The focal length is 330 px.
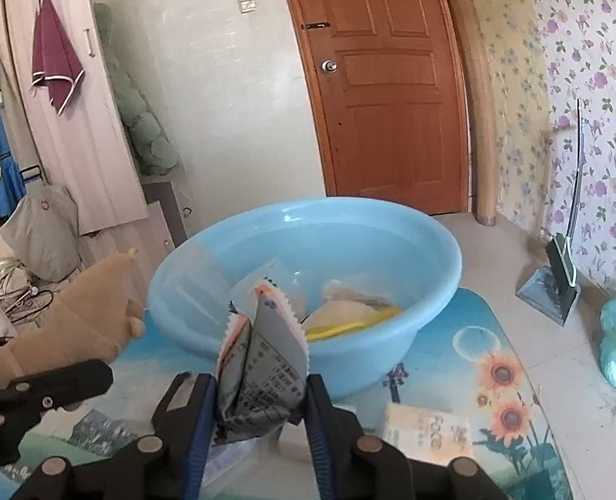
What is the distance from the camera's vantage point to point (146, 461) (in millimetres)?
56

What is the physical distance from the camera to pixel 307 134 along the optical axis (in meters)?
1.580

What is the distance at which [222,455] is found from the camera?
0.167 metres

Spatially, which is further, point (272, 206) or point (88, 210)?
point (88, 210)

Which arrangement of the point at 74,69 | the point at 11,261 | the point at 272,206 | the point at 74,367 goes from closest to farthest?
1. the point at 74,367
2. the point at 272,206
3. the point at 74,69
4. the point at 11,261

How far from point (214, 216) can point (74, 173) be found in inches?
35.95

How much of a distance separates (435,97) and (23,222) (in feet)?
6.275

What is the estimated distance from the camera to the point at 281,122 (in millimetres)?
1536

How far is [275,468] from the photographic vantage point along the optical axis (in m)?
0.181

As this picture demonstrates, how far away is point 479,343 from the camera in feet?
0.869

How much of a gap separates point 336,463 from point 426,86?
1858 mm

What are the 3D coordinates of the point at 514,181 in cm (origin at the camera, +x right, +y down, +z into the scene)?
(110.4, -40.1, 146.0)

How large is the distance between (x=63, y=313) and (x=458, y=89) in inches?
77.36

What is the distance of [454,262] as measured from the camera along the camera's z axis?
8.41 inches

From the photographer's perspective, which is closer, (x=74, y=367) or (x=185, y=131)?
(x=74, y=367)

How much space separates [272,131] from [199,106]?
378 mm

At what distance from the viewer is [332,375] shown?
0.195 metres

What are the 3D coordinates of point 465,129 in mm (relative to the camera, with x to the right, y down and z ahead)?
(919, -716, 1637)

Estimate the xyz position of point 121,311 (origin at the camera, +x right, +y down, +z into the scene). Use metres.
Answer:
(-0.096, 0.030, 0.146)

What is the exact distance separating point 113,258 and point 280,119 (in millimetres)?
1519

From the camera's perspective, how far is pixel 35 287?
2.492ft

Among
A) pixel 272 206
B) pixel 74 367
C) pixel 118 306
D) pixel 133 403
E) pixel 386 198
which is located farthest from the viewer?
pixel 386 198

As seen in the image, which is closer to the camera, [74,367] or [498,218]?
[74,367]
